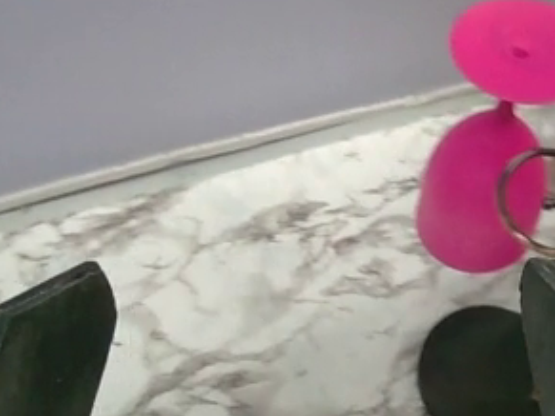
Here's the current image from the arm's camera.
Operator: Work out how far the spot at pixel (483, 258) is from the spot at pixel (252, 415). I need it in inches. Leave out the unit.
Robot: 9.8
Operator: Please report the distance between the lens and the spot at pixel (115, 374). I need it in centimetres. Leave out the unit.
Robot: 64.3
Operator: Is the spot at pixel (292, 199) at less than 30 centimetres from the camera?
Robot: no
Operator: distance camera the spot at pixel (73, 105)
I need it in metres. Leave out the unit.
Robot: 0.701
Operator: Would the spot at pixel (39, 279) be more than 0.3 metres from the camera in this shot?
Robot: yes
